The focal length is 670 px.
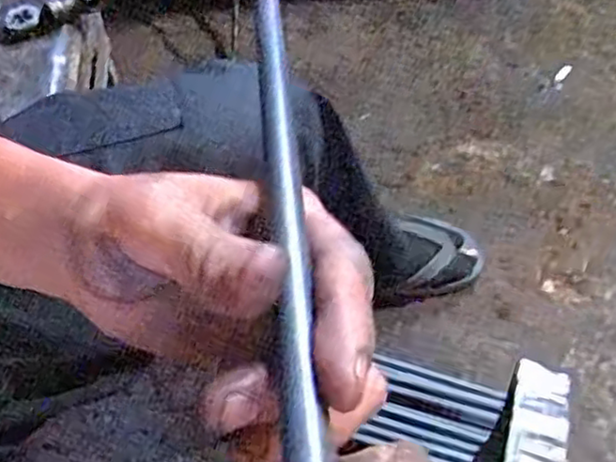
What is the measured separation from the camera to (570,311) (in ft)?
3.128

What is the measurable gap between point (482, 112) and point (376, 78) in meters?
0.177

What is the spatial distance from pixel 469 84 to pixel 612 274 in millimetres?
362

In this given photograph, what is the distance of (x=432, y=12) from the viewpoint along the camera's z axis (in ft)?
3.918

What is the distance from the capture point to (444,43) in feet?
3.827

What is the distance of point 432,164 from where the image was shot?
106.0 cm

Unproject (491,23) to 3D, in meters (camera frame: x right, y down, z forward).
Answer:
(0.306, -0.362, 1.184)

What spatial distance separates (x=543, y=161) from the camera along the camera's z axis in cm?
107.2

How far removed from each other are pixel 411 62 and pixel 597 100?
293mm

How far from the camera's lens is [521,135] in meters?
1.085

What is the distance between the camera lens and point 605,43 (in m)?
1.184

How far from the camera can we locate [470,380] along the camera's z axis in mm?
864

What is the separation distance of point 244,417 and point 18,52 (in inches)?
21.57

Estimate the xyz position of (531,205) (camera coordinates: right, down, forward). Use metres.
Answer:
(0.314, -0.044, 1.038)

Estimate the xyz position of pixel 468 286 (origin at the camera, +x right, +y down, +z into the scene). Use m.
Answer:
(0.202, 0.068, 0.939)

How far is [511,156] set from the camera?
3.500ft

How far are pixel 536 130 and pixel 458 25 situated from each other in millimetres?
237

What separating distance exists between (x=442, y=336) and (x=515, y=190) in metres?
0.279
